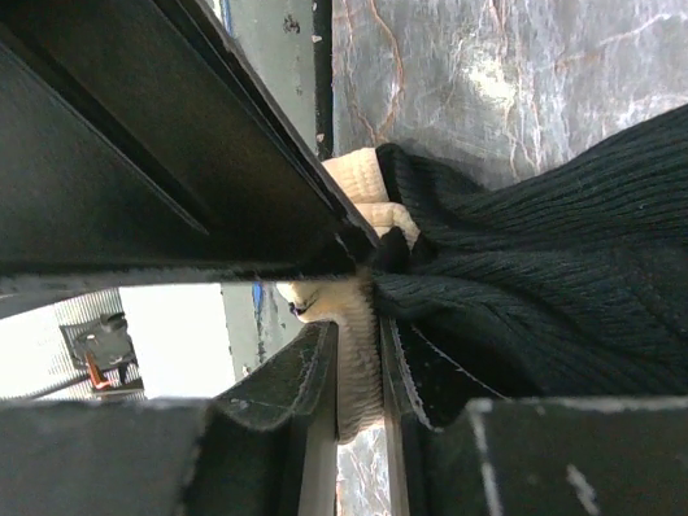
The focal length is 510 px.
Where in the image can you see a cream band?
[361, 363]

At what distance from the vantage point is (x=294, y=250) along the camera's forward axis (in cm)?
10.4

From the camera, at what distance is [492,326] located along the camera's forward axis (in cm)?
10.1

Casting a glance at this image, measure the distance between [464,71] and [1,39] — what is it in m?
0.087

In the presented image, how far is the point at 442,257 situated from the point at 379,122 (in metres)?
0.050

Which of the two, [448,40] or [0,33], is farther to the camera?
[448,40]

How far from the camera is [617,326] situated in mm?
86

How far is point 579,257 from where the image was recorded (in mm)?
88

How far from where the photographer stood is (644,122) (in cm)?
8.2

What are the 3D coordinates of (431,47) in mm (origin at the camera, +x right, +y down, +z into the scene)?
(21, -51, 120)

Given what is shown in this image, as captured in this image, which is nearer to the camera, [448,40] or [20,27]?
[20,27]

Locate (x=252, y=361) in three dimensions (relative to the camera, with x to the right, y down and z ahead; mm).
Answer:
(-53, 59, 299)

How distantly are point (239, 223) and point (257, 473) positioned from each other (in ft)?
0.185

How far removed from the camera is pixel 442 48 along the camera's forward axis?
0.118 metres

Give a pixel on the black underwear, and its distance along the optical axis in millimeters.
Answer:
(579, 279), 88 millimeters

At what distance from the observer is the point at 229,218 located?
9.5cm

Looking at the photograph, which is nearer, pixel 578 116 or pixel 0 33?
pixel 0 33

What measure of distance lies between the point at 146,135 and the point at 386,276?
6.0 cm

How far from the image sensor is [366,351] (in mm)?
124
